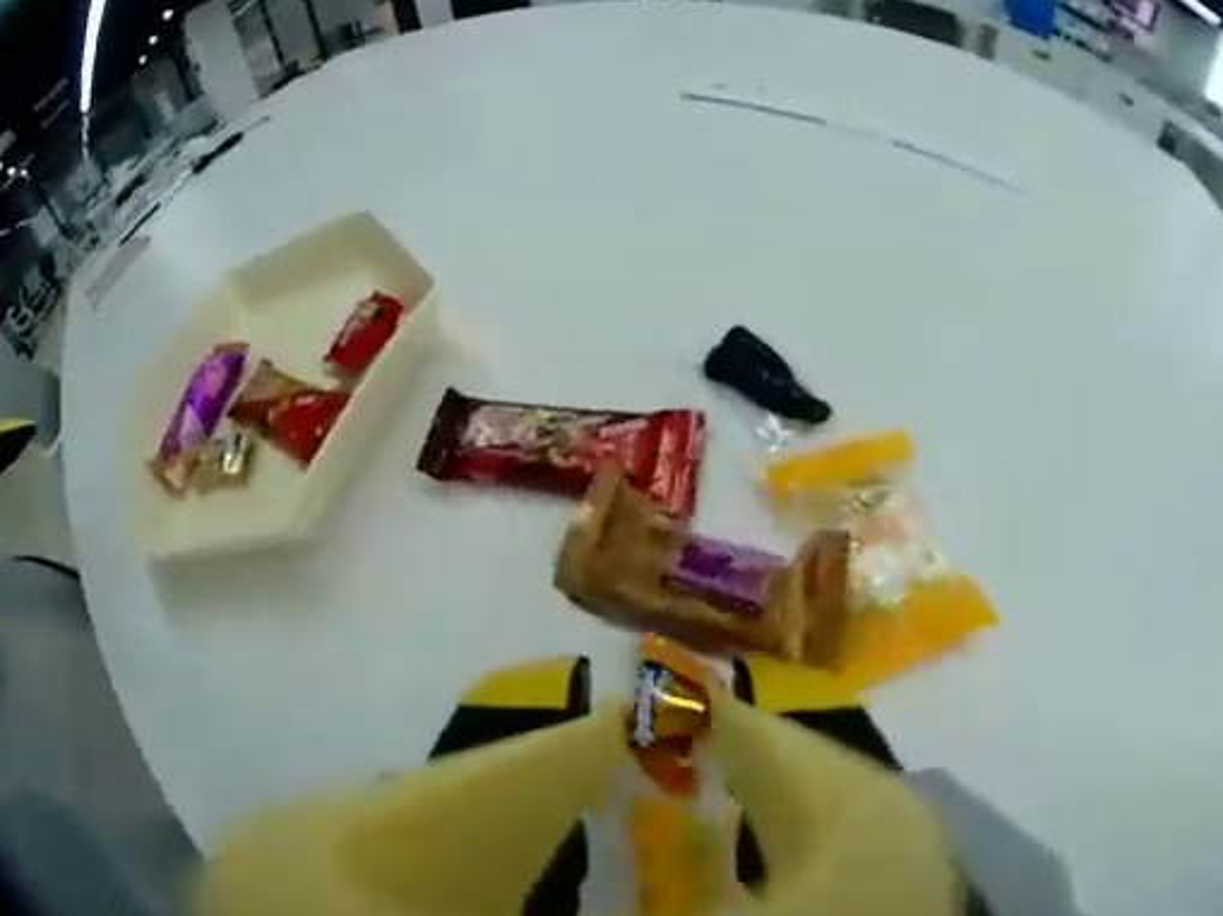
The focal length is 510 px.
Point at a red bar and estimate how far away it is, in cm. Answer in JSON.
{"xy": [565, 445], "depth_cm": 16.2}
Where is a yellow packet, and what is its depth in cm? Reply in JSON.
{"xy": [878, 542], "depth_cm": 13.3}
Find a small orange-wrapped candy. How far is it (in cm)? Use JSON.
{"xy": [669, 720], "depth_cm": 10.4}
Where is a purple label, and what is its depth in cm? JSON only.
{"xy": [710, 578], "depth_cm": 12.9}
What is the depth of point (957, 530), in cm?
14.9
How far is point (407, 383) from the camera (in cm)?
19.6
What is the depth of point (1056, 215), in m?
0.258
